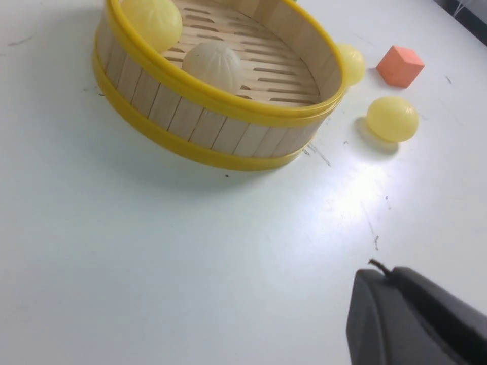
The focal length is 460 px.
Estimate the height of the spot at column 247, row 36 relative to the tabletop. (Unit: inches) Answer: 1.0 in
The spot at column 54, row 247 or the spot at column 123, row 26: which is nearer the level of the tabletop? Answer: The spot at column 54, row 247
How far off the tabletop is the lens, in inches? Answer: 9.9 in
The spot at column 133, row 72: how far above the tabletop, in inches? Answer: 1.6 in
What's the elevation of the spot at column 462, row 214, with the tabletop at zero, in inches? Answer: 0.0 in
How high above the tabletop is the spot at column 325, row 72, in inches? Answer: 1.8 in
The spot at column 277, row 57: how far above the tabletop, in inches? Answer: 1.0 in
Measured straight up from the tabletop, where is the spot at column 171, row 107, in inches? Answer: 1.5 in
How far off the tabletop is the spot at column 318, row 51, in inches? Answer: 1.9 in
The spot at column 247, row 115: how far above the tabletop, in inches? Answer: 2.2 in
